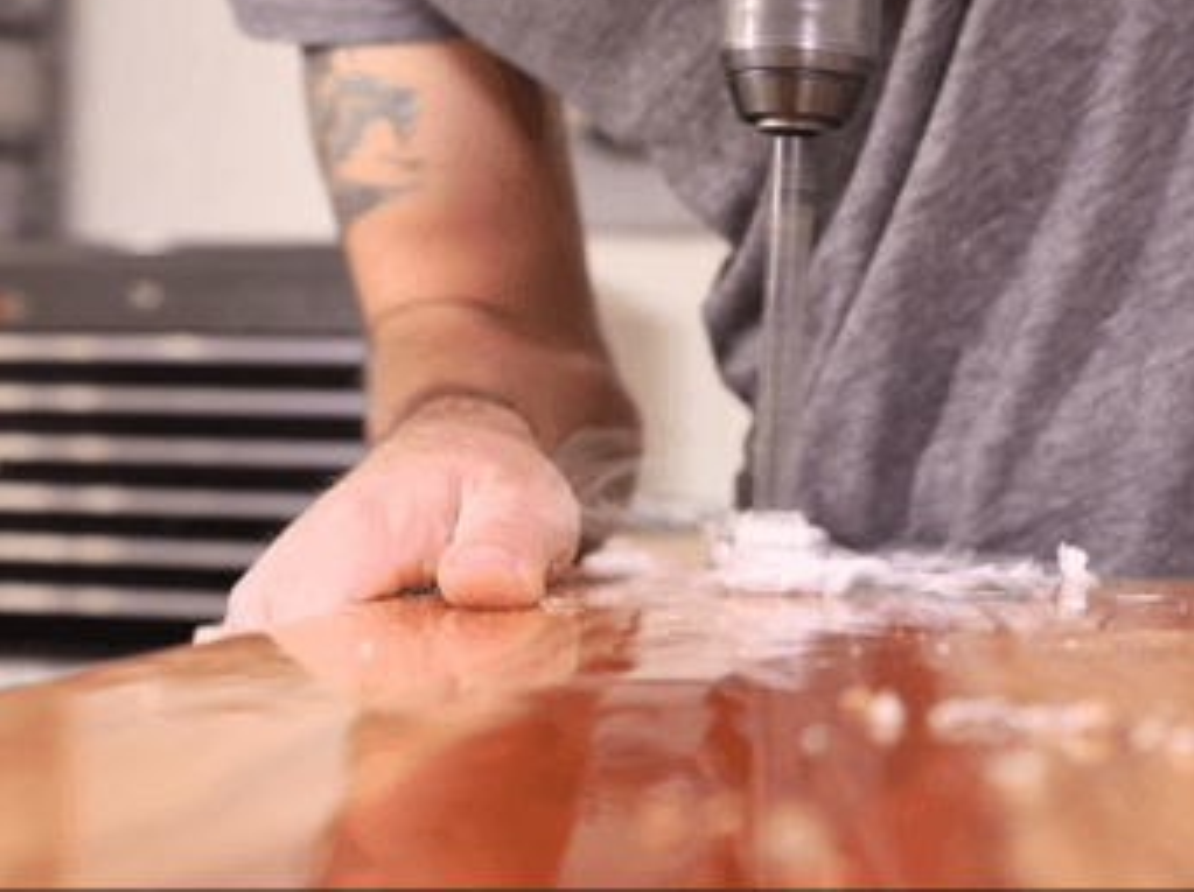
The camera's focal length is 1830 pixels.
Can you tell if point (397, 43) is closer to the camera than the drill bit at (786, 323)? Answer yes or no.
No.
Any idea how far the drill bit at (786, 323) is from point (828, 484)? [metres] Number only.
0.193
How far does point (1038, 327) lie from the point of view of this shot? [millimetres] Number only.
681
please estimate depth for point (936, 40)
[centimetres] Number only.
67.7
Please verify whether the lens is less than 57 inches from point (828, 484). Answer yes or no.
Yes.
